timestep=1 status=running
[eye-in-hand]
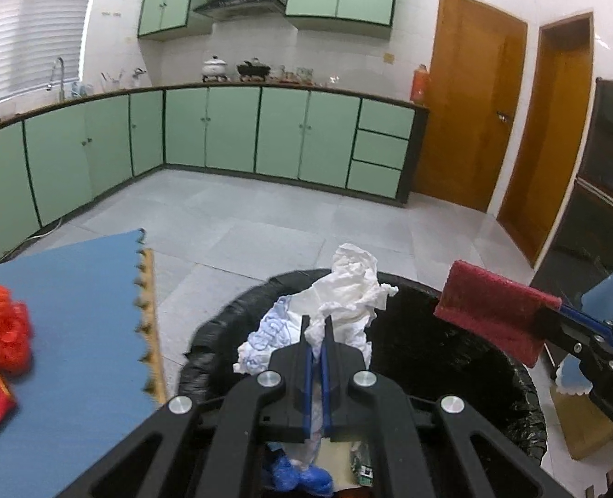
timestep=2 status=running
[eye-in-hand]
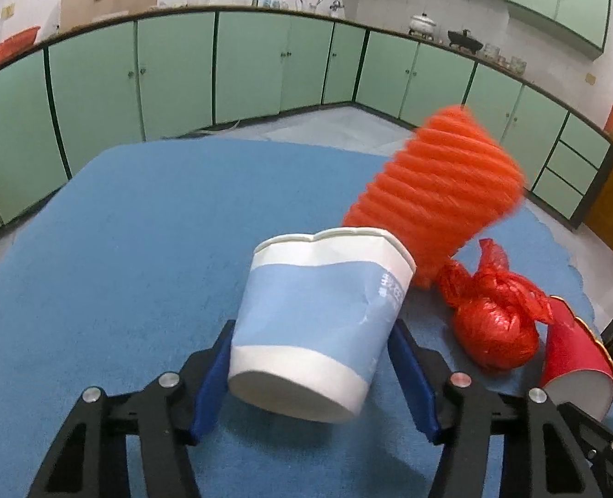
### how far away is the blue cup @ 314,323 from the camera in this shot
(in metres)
Roughly 0.09 meters.

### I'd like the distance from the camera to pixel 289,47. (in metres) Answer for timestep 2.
Roughly 1.47 meters from the viewpoint.

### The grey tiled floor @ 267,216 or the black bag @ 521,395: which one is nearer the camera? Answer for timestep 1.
the black bag

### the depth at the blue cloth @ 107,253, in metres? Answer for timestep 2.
0.16 meters or so.

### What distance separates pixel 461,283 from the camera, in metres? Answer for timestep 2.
It's roughly 0.15 meters from the lens.

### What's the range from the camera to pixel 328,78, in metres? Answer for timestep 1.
It's roughly 2.16 meters from the lens.

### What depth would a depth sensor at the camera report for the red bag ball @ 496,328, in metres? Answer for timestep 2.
0.12 meters.

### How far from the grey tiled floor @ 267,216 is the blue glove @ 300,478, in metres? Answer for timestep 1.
approx 1.49 meters

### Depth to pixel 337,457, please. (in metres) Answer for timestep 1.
That's 0.29 meters.

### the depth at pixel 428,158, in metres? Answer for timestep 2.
Roughly 0.12 meters.

